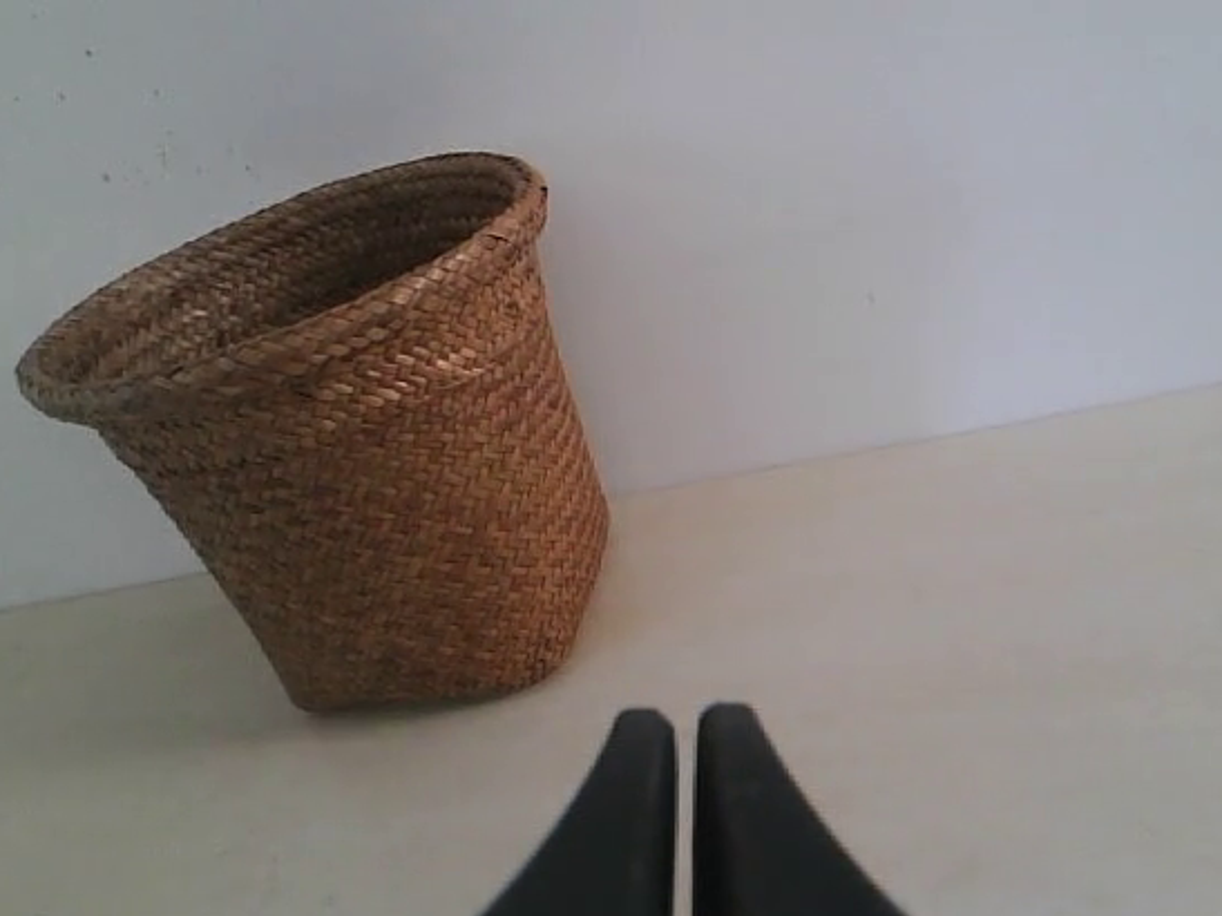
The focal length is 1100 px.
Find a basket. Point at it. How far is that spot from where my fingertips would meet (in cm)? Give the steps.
Where the fingertips would meet: at (684, 785), depth ≈ 12.0 cm
Basket: at (331, 389), depth ≈ 47.4 cm
Ahead = object depth - fingertip depth = 47.4 - 12.0 = 35.4 cm
Right of the fingertips ≈ -15.3 cm
Down from the fingertips ≈ -7.6 cm
Total distance = sqrt(ahead^2 + right^2 + down^2) = sqrt(35.4^2 + (-15.3)^2 + (-7.6)^2) = 39.3 cm
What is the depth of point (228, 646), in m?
0.75
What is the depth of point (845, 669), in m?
0.55
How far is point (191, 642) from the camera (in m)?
0.77
